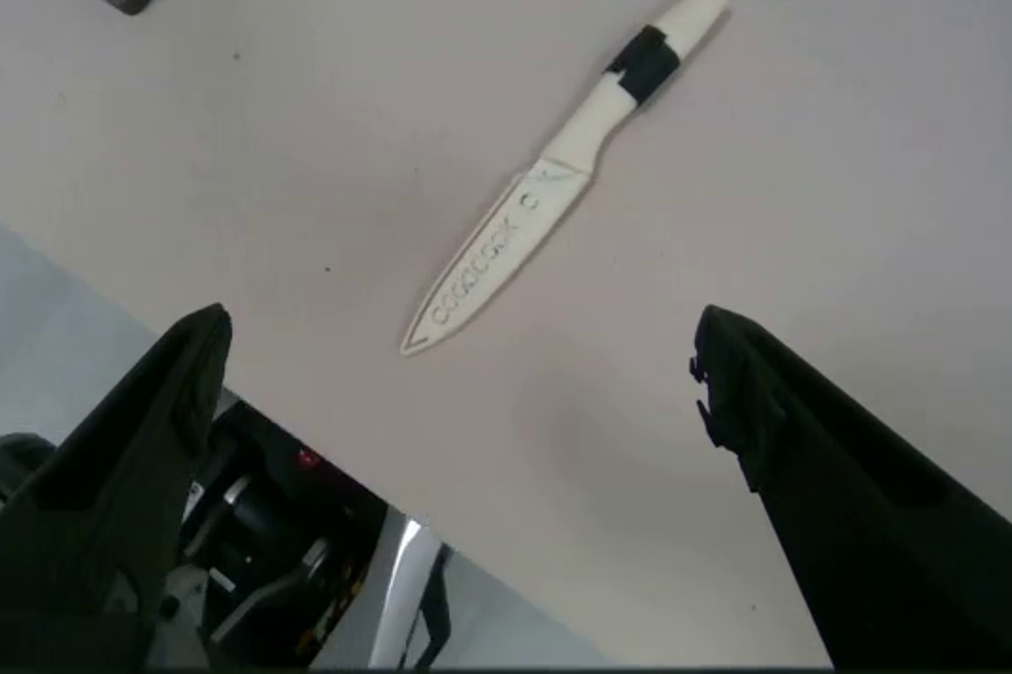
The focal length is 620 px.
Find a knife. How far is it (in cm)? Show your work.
Position in the image: (544, 189)
Edge pixels: (538, 157), (581, 191)
Size in pixels = √((581 - 538)² + (191 - 157)²) = 55 px
Actual size ≈ 2.3 cm
Depth = focal length · actual size / size in pixels = 620 · 2.3 / 55 = 25.9 cm
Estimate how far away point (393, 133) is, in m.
0.276
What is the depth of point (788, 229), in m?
0.241
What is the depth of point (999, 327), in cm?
22.5
